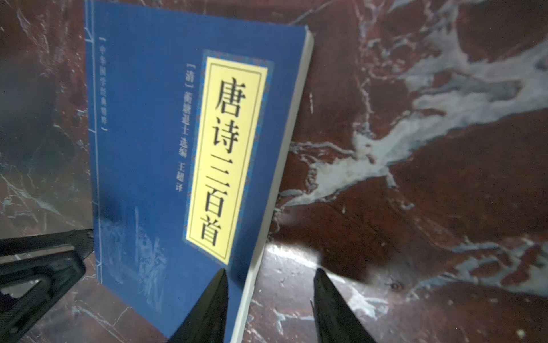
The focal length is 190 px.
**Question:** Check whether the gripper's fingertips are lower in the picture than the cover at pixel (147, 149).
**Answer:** yes

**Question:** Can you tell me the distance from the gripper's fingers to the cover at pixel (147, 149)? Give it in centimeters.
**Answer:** 9.4

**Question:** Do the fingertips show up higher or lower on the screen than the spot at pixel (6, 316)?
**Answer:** higher

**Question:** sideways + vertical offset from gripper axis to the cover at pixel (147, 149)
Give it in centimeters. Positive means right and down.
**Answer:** (-7.0, -4.8)

